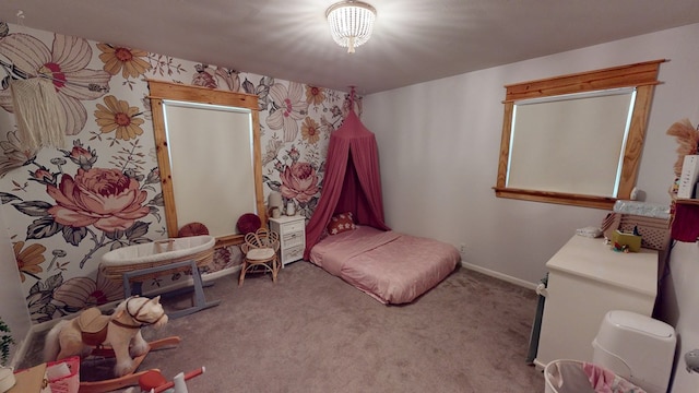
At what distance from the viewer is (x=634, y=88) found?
6.85 feet

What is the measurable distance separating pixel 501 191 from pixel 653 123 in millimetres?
1217

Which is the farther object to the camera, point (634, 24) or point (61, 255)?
point (61, 255)

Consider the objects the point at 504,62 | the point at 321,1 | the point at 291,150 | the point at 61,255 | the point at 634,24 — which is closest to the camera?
the point at 321,1

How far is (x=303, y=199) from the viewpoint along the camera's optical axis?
3801 millimetres

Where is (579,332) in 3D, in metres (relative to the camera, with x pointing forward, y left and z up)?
(1.55, -1.38, -0.82)

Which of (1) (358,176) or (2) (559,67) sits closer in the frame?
(2) (559,67)

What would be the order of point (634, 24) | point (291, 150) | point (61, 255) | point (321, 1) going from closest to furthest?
point (321, 1) → point (634, 24) → point (61, 255) → point (291, 150)

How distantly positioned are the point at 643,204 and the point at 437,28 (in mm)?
2035

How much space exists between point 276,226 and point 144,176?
1.45 metres

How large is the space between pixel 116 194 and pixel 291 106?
2.11m

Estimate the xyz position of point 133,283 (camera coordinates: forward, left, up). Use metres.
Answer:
(2.42, 2.02, -0.82)

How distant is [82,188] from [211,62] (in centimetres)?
166

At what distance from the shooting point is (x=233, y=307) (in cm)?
246

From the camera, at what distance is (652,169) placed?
208 centimetres

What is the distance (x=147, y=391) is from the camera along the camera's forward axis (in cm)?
120

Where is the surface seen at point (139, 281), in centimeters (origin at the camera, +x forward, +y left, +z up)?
(224, 183, -74)

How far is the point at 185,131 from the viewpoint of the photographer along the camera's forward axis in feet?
8.87

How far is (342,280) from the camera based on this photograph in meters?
2.97

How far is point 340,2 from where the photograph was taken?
5.14 feet

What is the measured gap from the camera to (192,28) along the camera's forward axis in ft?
6.31

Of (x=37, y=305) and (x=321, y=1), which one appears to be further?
(x=37, y=305)

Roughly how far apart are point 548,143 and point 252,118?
3.22 metres
